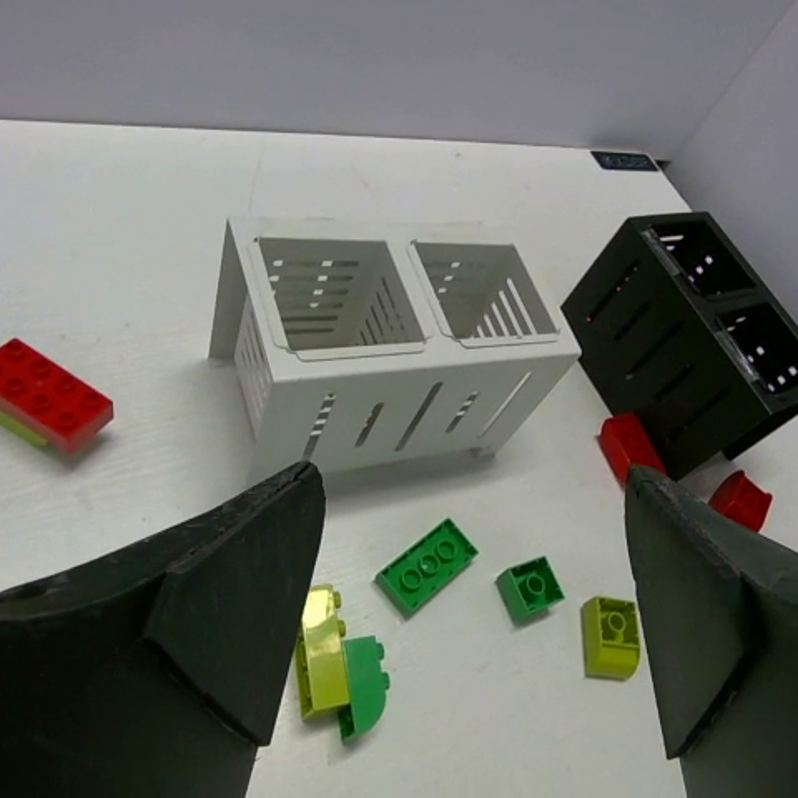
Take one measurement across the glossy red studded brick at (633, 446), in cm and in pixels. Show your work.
Physical size ≈ 3.9 cm
Edges: (607, 460), (649, 439)
Size in pixels = √((649 − 607)² + (460 − 439)²) = 47 px
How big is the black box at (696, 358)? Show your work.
Physical size ≈ 22.2 cm
Edges: (607, 244), (759, 439)
Size in pixels = √((759 − 607)² + (439 − 244)²) = 247 px
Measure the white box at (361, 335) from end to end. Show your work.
Physical size ≈ 23.4 cm
Edges: (210, 353), (560, 312)
Size in pixels = √((560 − 210)² + (353 − 312)²) = 352 px
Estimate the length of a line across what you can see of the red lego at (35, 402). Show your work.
Physical size ≈ 3.5 cm
Edges: (22, 424), (59, 367)
Size in pixels = √((59 − 22)² + (424 − 367)²) = 68 px
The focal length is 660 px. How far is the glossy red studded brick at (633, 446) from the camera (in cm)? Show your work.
Depth = focal length × physical size / size in pixels = 660 × 3.9 / 47 = 54.8 cm
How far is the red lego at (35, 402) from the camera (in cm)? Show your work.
Depth = focal length × physical size / size in pixels = 660 × 3.5 / 68 = 34.0 cm
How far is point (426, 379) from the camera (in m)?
0.36
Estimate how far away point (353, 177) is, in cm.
59.9
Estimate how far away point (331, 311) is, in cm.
42.0
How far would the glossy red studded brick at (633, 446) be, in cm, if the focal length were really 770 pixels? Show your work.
Depth = focal length × physical size / size in pixels = 770 × 3.9 / 47 = 63.9 cm
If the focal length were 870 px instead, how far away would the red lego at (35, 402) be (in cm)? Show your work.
Depth = focal length × physical size / size in pixels = 870 × 3.5 / 68 = 44.8 cm
